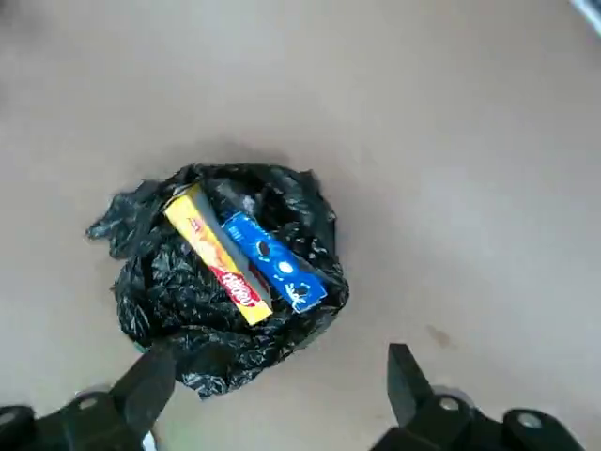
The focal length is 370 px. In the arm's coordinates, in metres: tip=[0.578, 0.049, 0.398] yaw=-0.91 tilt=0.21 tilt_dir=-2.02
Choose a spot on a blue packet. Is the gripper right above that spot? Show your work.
Blue packet: at (299, 287)
Where the gripper would land: (275, 192)
Gap right in the picture ≈ 0.029 m
Gap up in the picture ≈ -0.143 m
Picture right, in the arm's axes = (cos(yaw), sin(yaw)) = (cos(-0.91), sin(-0.91)) = (0.614, -0.790)
Picture up, in the arm's axes = (-sin(yaw), cos(yaw)) = (0.790, 0.614)
Move = gap right × picture right + gap up × picture up = 0.029 × (0.614, -0.790) + (-0.143) × (0.790, 0.614) = (-0.095, -0.111) m
Goal = tip + move = (0.578, 0.049) + (-0.095, -0.111) = (0.483, -0.062) m
Length of the move = √((-0.095)² + (-0.111)²) = 0.146 m
Lined up (within 0.02 m)? 0.146 ≥ 0.02, so no
